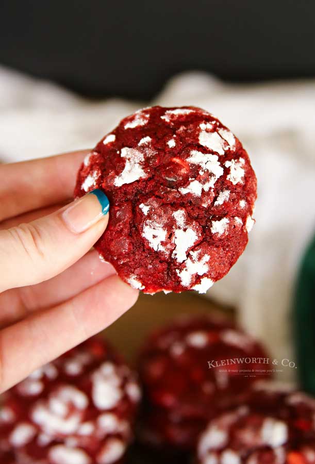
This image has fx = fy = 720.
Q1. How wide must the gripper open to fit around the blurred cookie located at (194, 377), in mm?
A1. 59 mm.

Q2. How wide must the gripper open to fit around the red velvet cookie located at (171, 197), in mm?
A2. 56 mm.

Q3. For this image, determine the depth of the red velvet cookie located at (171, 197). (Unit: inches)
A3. 8.4 in.

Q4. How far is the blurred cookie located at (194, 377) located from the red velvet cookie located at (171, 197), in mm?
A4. 101 mm.

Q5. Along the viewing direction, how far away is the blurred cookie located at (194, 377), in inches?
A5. 11.3 in.

